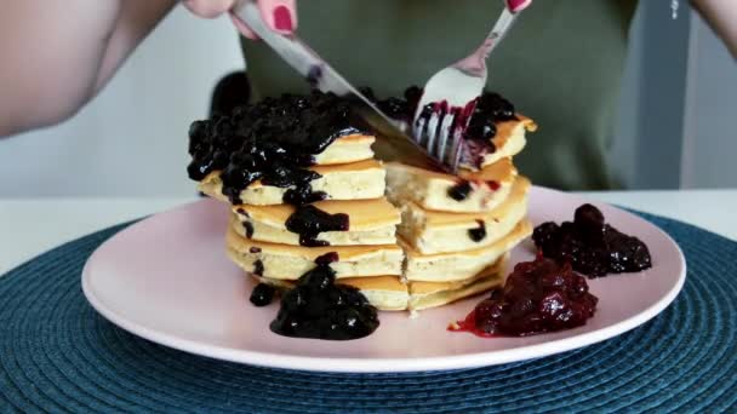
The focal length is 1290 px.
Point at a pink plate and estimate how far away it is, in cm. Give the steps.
Location: (223, 318)
Edge pixels: (87, 294), (664, 304)
Apparent span = √((664 − 87)² + (304 − 294)²) = 577 px
Physical span ≈ 25.0 cm
Depth = focal length × physical span ÷ apparent span = 1290 × 25.0 ÷ 577 = 55.9 cm
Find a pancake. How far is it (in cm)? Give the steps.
Location: (415, 291)
Edge pixels: (252, 276), (502, 281)
Apparent span = √((502 − 252)² + (281 − 276)²) = 250 px
Physical span ≈ 11.0 cm
Depth = focal length × physical span ÷ apparent span = 1290 × 11.0 ÷ 250 = 56.8 cm
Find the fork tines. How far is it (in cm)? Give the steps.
Location: (440, 134)
Edge pixels: (427, 107), (455, 171)
Apparent span = √((455 − 427)² + (171 − 107)²) = 70 px
Physical span ≈ 3.3 cm
Depth = focal length × physical span ÷ apparent span = 1290 × 3.3 ÷ 70 = 60.8 cm
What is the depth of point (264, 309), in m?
0.564
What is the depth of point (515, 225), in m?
0.611
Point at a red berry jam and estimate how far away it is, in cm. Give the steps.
Location: (532, 303)
Edge pixels: (449, 327), (588, 287)
Apparent span = √((588 − 449)² + (327 − 287)²) = 145 px
Physical span ≈ 6.0 cm
Depth = focal length × physical span ÷ apparent span = 1290 × 6.0 ÷ 145 = 53.4 cm
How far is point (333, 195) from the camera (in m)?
0.565
